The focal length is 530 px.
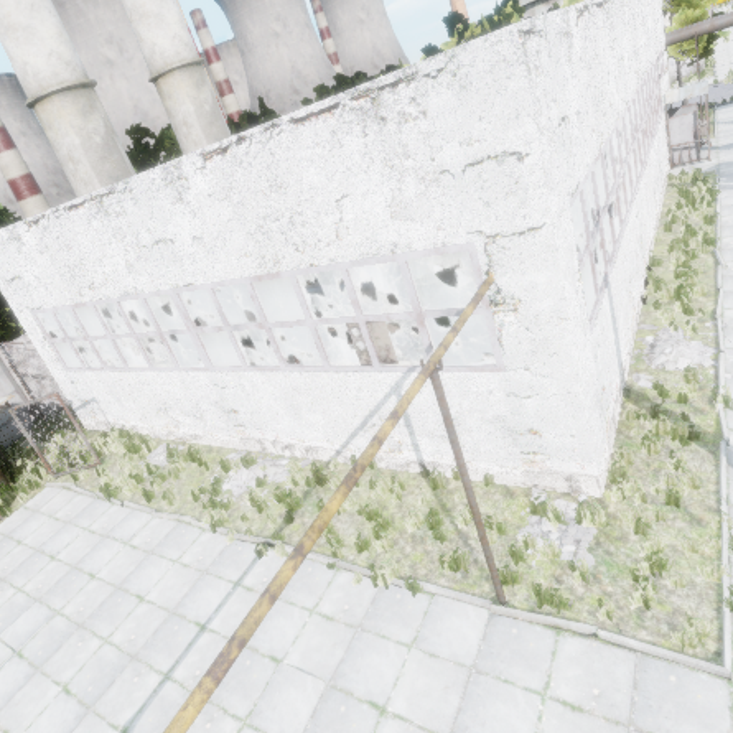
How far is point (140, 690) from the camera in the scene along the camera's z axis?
9.37 m

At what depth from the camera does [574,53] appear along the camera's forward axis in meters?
9.43

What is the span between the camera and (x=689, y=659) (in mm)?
7481

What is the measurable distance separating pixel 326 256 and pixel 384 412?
371 cm

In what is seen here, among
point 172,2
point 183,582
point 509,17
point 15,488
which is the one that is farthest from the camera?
point 509,17

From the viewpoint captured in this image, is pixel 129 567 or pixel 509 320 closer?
pixel 509 320

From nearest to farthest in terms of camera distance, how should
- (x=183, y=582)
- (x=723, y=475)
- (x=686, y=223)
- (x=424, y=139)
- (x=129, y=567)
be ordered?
(x=424, y=139)
(x=723, y=475)
(x=183, y=582)
(x=129, y=567)
(x=686, y=223)

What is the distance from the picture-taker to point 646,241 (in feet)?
56.5

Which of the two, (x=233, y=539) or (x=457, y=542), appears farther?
(x=233, y=539)

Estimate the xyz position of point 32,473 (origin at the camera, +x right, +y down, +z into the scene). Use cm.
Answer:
(-1173, 371, 1763)

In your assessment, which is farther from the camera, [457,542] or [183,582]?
[183,582]

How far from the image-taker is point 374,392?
11.5 m

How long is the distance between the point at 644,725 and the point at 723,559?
2.79 meters

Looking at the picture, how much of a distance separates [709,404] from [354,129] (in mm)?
9066

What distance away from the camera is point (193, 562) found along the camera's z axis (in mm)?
11814

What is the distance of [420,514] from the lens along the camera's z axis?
10768 millimetres

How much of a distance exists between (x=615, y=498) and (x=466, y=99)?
24.0 feet

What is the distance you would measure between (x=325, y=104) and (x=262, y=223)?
2.81 meters

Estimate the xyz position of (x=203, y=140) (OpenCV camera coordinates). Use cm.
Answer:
(-859, -1185, 2615)

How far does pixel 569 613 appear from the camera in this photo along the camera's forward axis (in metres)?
8.57

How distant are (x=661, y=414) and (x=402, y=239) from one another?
20.5 ft

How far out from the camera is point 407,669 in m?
8.42

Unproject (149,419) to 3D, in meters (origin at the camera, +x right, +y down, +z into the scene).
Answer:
(-7.33, 1.73, 17.15)
